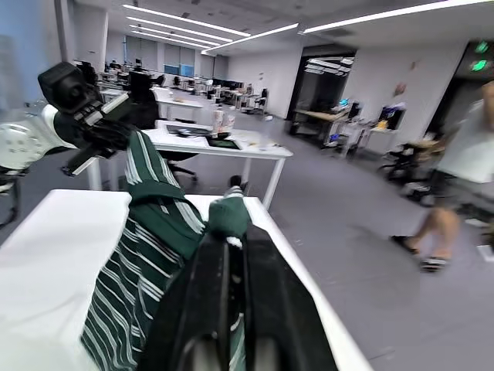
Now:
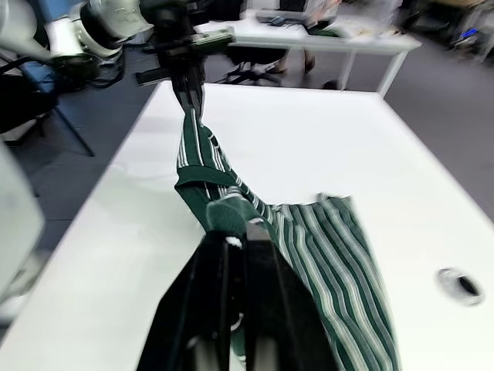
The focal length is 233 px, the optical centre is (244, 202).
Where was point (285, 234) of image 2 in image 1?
hidden
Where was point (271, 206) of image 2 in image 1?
hidden
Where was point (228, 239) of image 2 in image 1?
on the gripper
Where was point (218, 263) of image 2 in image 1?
on the gripper
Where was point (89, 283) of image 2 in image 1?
out of view
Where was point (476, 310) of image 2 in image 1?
out of view
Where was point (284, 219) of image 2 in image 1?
hidden
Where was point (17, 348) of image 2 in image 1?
out of view
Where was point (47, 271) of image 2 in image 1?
out of view
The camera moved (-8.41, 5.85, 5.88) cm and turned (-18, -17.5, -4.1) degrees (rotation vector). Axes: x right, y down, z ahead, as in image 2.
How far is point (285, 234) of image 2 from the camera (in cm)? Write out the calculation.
Same point in image 1: hidden, so can't triangulate
Depth by eye ~ 37.3 cm
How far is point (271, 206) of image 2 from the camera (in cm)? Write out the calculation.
Same point in image 1: hidden, so can't triangulate
Depth by eye ~ 41.5 cm
